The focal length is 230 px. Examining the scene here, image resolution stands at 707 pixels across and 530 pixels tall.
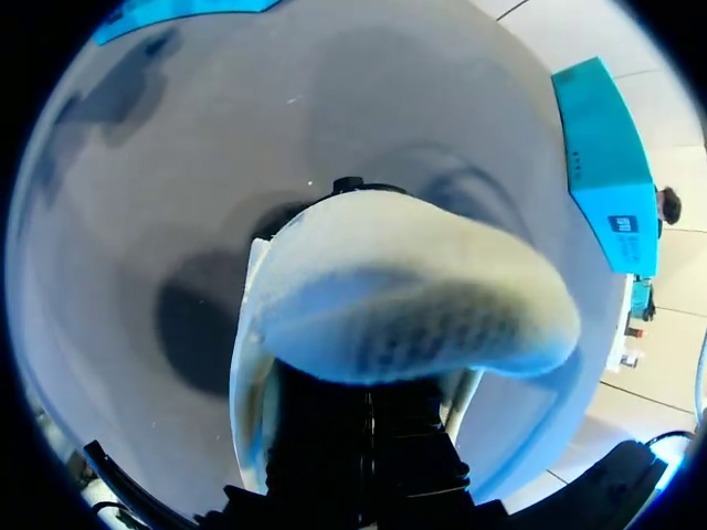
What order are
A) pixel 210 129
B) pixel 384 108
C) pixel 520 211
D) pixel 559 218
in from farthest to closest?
pixel 559 218
pixel 520 211
pixel 384 108
pixel 210 129

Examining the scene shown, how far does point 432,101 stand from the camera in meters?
0.142

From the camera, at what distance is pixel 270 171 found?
0.115 m

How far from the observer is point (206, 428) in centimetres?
10.9

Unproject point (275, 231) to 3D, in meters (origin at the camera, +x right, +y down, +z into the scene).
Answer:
(-0.051, -0.022, 0.119)

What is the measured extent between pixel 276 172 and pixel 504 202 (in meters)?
0.177

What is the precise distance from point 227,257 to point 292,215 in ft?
0.144

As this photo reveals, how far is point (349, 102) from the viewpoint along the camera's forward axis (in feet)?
0.406

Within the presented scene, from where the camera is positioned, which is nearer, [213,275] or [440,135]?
[213,275]

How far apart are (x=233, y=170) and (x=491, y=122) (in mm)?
216

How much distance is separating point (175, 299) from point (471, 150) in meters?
0.234

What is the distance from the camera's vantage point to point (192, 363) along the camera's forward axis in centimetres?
10.7

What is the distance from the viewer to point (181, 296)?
0.340 feet

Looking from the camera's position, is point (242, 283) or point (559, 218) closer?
point (242, 283)

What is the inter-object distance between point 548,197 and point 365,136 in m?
0.216

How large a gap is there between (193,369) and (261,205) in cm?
11.2

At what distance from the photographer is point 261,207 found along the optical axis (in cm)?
11.5

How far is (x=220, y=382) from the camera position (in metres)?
0.113

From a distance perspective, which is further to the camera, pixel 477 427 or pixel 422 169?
pixel 477 427

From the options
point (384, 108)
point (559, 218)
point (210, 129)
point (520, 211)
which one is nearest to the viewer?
point (210, 129)

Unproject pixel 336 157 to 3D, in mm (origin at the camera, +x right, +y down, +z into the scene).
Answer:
(-19, -68, 125)

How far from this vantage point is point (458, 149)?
0.152m

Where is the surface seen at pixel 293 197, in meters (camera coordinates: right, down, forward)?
(-0.042, -0.042, 0.120)
